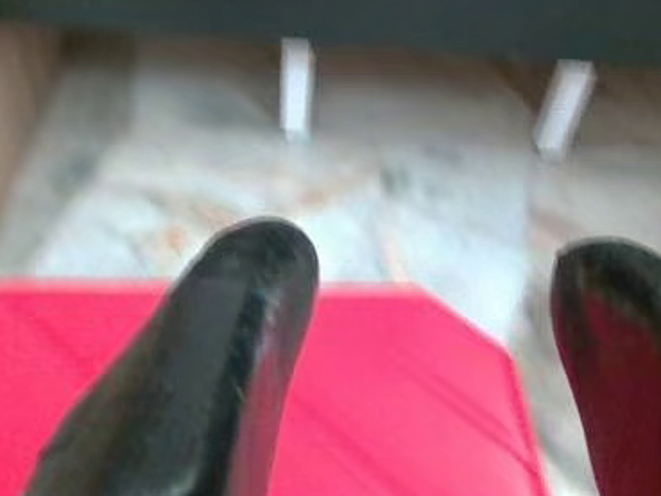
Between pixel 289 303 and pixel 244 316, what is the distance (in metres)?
0.01

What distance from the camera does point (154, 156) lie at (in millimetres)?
1035

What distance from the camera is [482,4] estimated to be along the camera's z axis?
838mm

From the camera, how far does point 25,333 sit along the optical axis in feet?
0.99

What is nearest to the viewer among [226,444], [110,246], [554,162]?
[226,444]

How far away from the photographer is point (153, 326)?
0.07m

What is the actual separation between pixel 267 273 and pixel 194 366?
0.02 m

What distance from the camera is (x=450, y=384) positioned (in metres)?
0.29

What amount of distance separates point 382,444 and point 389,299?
0.07 m

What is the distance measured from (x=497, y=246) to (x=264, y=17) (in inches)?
16.93

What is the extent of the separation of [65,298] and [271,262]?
25.5 cm

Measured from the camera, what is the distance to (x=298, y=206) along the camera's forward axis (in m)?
0.99

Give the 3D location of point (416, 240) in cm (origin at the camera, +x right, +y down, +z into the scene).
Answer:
(11.7, -1.0, 97.0)

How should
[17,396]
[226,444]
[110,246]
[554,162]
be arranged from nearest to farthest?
[226,444], [17,396], [110,246], [554,162]

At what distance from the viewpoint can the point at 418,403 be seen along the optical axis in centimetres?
28.7

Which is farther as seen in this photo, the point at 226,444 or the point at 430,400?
the point at 430,400

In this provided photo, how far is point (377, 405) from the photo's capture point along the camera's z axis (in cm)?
28.5

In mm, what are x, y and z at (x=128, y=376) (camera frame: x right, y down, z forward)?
(-17, 11, 64)

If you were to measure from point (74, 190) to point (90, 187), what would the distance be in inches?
0.82

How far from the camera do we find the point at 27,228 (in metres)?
0.92

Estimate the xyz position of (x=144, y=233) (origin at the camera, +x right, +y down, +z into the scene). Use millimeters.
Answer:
(-238, -19, 935)

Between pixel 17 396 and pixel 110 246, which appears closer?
pixel 17 396
